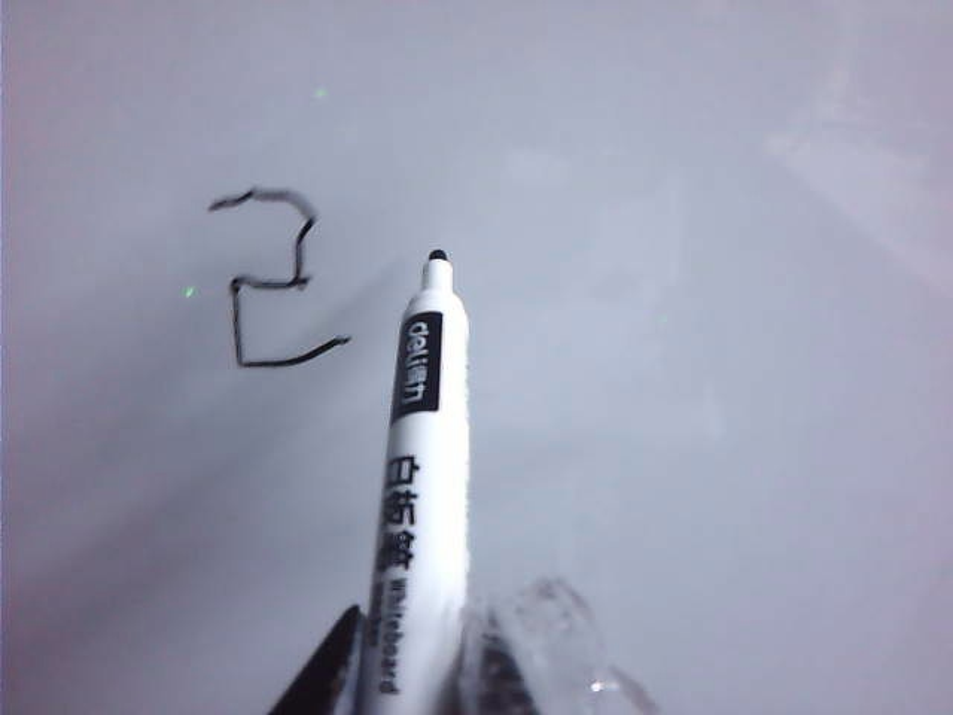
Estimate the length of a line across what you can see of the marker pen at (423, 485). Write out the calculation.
Actual size: about 1.4 cm
Endpoints: (384, 481), (468, 491)
Size in the image = sqrt((468 - 384)^2 + (491 - 481)^2) = 85 px
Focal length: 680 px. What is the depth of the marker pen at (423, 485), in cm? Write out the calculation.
Distance from the camera = focal length * actual size / size in the image = 680 * 1.4 / 85 = 11.2 cm
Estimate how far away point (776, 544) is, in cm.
25.7
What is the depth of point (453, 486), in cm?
11.3
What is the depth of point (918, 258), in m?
0.197
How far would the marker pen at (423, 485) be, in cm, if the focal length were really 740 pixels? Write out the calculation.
Distance from the camera = focal length * actual size / size in the image = 740 * 1.4 / 85 = 12.2 cm
